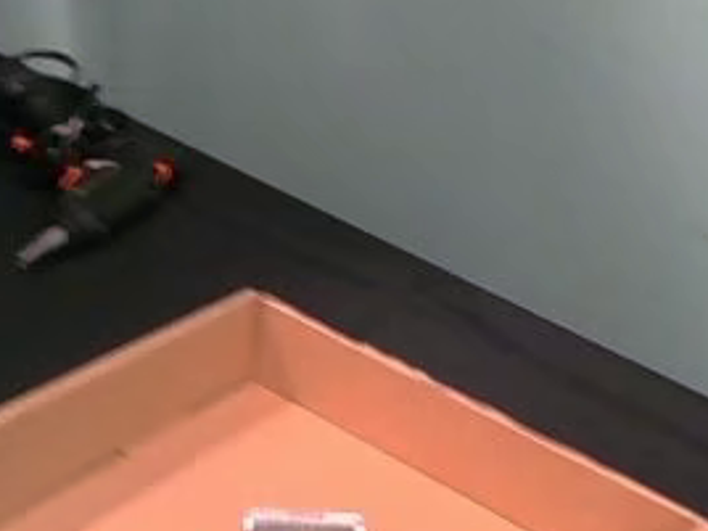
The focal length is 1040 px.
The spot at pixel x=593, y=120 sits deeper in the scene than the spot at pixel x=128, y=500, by 15.4 inches.
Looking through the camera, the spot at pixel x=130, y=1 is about 42.7 inches away.
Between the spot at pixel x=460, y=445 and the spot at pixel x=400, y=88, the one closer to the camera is the spot at pixel x=460, y=445.
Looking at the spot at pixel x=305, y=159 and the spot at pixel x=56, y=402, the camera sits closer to the spot at pixel x=56, y=402.
